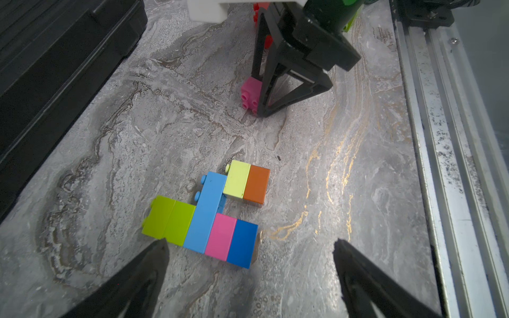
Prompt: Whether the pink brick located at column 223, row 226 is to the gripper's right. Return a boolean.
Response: False

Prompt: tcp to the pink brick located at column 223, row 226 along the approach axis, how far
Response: Approx. 4.6 centimetres.

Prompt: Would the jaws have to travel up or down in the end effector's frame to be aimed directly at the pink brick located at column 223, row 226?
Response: In the tool frame, pointing straight at the pink brick located at column 223, row 226 requires the gripper to move down.

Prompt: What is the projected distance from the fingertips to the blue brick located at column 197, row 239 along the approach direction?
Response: Still 3.9 centimetres.

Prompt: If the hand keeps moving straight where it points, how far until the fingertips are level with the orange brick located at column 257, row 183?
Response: Around 7.2 centimetres forward.

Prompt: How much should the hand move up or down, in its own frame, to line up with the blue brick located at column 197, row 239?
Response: The TCP, moving up or down in gripper coordinates to center on the blue brick located at column 197, row 239, needs to go 4.1 centimetres down.

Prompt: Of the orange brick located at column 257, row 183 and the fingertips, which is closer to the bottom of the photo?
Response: The fingertips are nearer the bottom of the photo than the orange brick located at column 257, row 183.

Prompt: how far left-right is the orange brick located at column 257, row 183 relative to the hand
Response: Roughly 0.6 centimetres right for the orange brick located at column 257, row 183.

